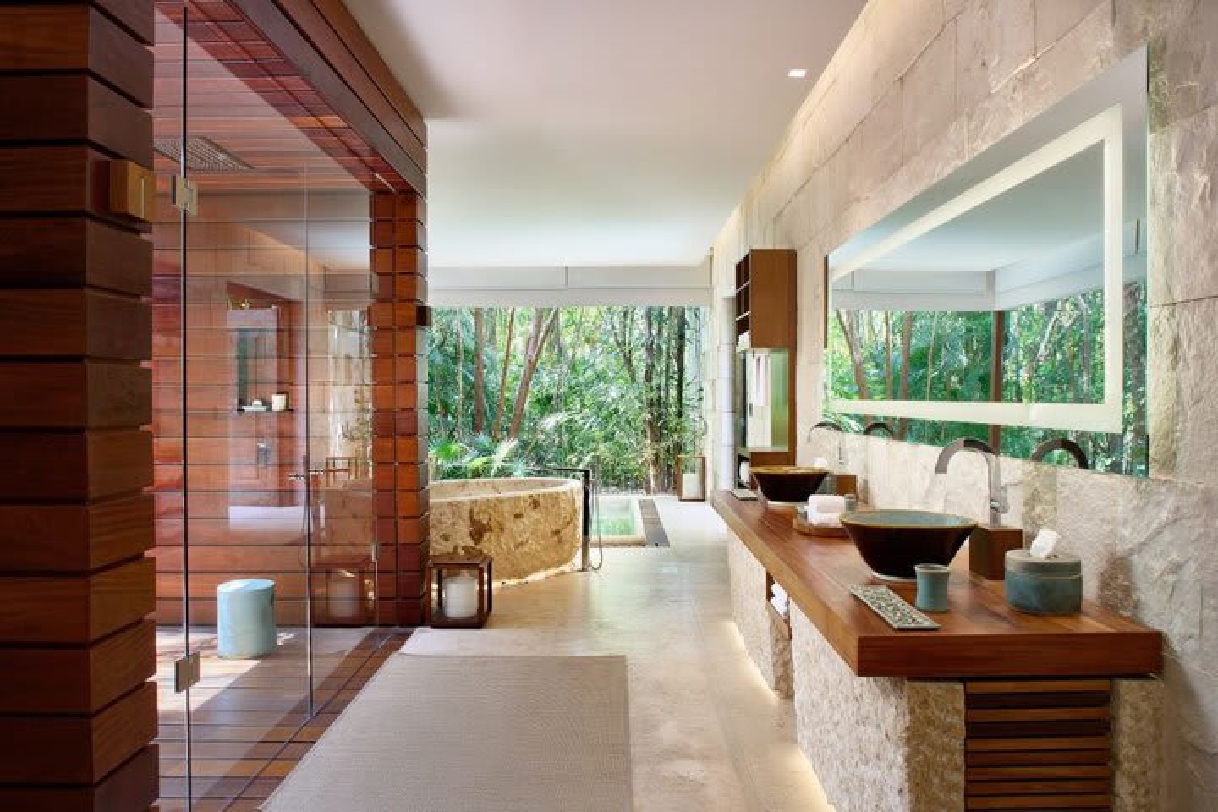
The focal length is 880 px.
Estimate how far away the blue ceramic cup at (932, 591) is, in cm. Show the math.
Edges: (932, 563), (932, 612)
Physical size ≈ 11.0 cm
Size in pixels = 612 - 563 = 49 px
Distance = focal length * physical size / size in pixels = 880 * 11.0 / 49 = 197.6 cm
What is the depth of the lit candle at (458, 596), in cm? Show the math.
Edges: (463, 572), (463, 619)
Physical size ≈ 26.4 cm
Size in pixels = 619 - 572 = 47 px
Distance = focal length * physical size / size in pixels = 880 * 26.4 / 47 = 494.3 cm
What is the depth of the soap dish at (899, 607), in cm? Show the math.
Edges: (850, 588), (939, 627)
Physical size ≈ 21.7 cm
Size in pixels = sqrt((939 - 850)^2 + (627 - 588)^2) = 97 px
Distance = focal length * physical size / size in pixels = 880 * 21.7 / 97 = 196.9 cm
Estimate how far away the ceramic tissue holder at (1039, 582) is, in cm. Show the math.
Edges: (1004, 582), (1083, 582)
Physical size ≈ 17.3 cm
Size in pixels = 1083 - 1004 = 79 px
Distance = focal length * physical size / size in pixels = 880 * 17.3 / 79 = 192.7 cm
